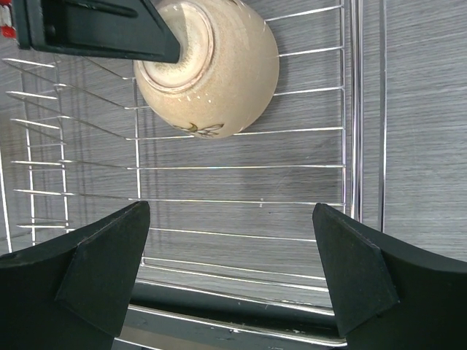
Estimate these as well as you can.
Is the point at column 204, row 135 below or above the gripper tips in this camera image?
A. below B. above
B
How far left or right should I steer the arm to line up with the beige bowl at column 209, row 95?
1.4cm left
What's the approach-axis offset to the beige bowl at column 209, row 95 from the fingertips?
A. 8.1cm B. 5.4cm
A
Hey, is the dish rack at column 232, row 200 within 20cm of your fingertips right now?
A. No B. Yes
B
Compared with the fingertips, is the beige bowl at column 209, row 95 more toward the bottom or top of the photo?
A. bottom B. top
B
